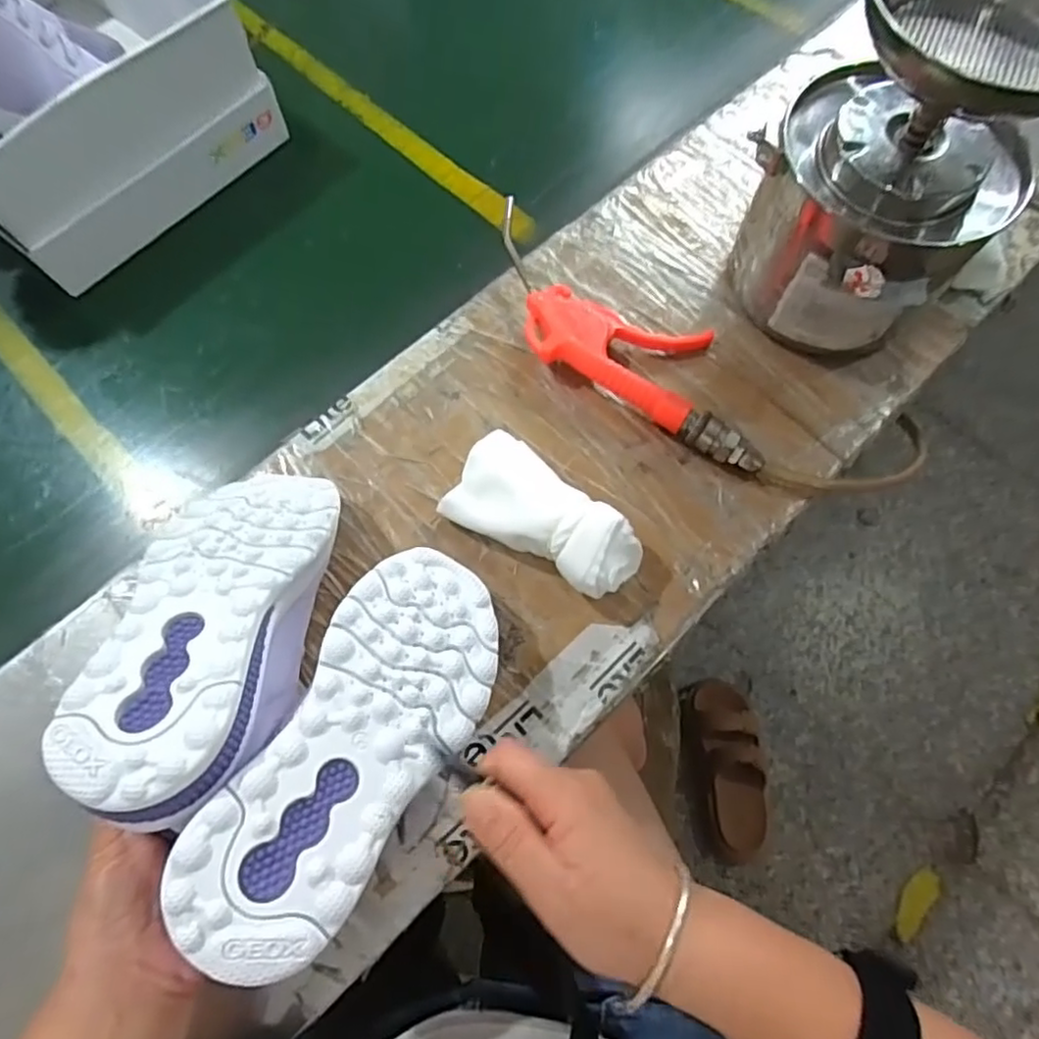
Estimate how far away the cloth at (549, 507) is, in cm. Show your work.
Edge pixels: (463, 465), (638, 569)
Physical size ≈ 12.2 cm
Apparent size = √((638 - 463)² + (569 - 465)²) = 204 px
Focal length ≈ 650 px
Distance from the camera = focal length × physical size / apparent size = 650 × 12.2 / 204 = 38.9 cm
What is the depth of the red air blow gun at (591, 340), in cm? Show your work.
Edge pixels: (508, 197), (756, 474)
Physical size ≈ 25.1 cm
Apparent size = √((756 - 508)² + (474 - 197)²) = 372 px
Distance from the camera = focal length × physical size / apparent size = 650 × 25.1 / 372 = 43.9 cm
